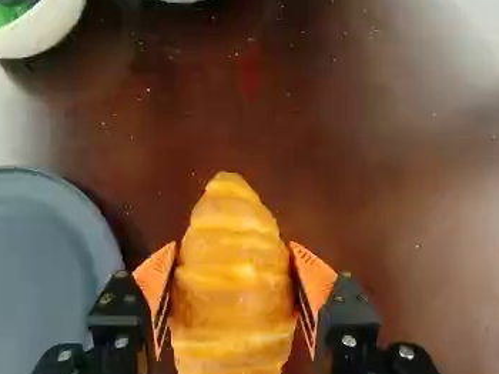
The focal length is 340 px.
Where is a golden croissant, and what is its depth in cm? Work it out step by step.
Pixel: (234, 314)
Opposite edges: (170, 319), (294, 319)
Apparent size = 294 - 170 = 124 px
Real size ~ 5.9 cm
Depth = focal length * real size / apparent size = 340 * 5.9 / 124 = 16.2 cm
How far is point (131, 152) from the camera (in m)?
0.314
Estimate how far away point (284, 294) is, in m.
0.162
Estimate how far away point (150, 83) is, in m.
0.327
